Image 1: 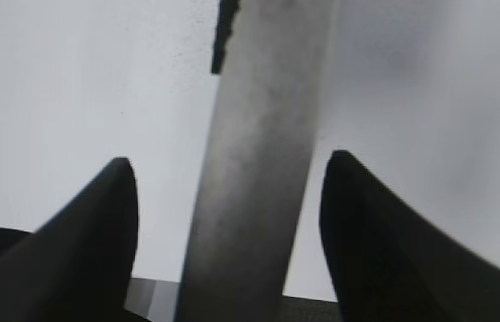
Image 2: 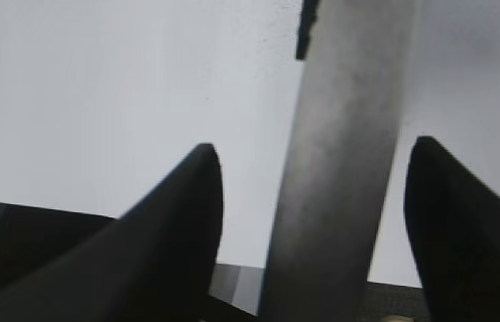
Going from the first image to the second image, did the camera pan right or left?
Left.

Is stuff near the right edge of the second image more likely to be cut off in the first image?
No.

